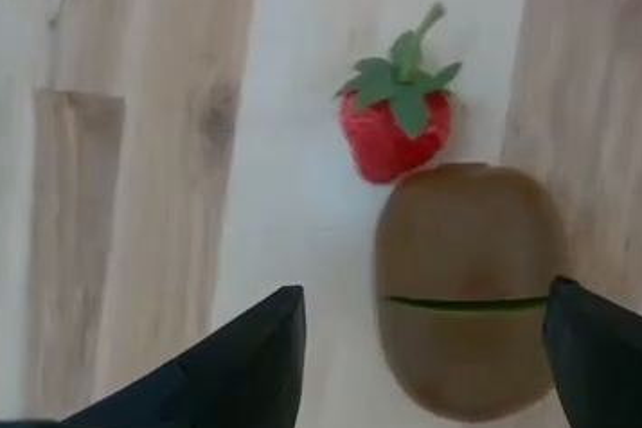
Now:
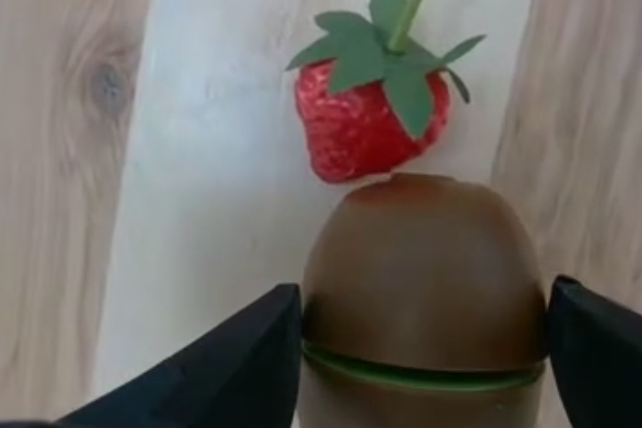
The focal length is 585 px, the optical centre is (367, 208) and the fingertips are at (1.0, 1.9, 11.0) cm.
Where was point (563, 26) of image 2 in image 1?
[546, 52]
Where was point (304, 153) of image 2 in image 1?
[351, 160]
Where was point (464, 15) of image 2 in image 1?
[469, 52]
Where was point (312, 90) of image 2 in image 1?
[348, 115]
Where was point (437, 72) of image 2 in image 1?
[439, 93]
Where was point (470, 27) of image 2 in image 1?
[472, 61]
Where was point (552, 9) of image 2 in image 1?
[536, 40]
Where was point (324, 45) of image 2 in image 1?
[356, 82]
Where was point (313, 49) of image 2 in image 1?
[348, 85]
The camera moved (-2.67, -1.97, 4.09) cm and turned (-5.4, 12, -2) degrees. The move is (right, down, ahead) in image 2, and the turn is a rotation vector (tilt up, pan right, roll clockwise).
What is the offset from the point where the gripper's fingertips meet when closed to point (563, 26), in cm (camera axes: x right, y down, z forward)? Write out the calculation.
In image 1: (546, 52)
Lens distortion: small
Corrected for the turn = (546, 52) rotated by (5.4, -12, 2) degrees = (428, 3)
Disparity in x = 428 - 563 = -135 px
Pixels from centre = 428 - 367 = 61 px
Depth = (focal length · move right - pixels from centre · move ahead) / disparity = (585 · (-2.67) - 61 · 4.09) / (-135) = (-1561.95 - 249.49) / (-135) = -1811.44 / (-135) = 13.4 cm
Right of the camera = (x - centre x) · depth / focal length = (563 - 367) · 13.4 / 585 = 4.5 cm
Down from the camera = (y - centre y) · depth / focal length = (26 - 208) · 13.4 / 585 = -4.2 cm
Offset = (right, down, depth) - fingertips = (4.5, -4.2, 13.4) - (1.0, 1.9, 11.0) = (3.5, -6.1, 2.4) cm
Between the fingers? no
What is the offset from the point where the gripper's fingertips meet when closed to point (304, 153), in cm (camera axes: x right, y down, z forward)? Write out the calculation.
In image 1: (351, 160)
Lens distortion: small
Corrected for the turn = (351, 160) rotated by (5.4, -12, 2) degrees = (228, 99)
Disparity in x = 228 - 304 = -76 px
Pixels from centre = 228 - 367 = -139 px
Depth = (focal length · move right - pixels from centre · move ahead) / disparity = (585 · (-2.67) - (-139) · 4.09) / (-76) = (-1561.95 - (-568.51)) / (-76) = -993.44 / (-76) = 13.1 cm
Right of the camera = (x - centre x) · depth / focal length = (304 - 367) · 13.1 / 585 = -1.4 cm
Down from the camera = (y - centre y) · depth / focal length = (153 - 208) · 13.1 / 585 = -1.2 cm
Offset = (right, down, depth) - fingertips = (-1.4, -1.2, 13.1) - (1.0, 1.9, 11.0) = (-2.4, -3.1, 2.1) cm
Between the fingers? no
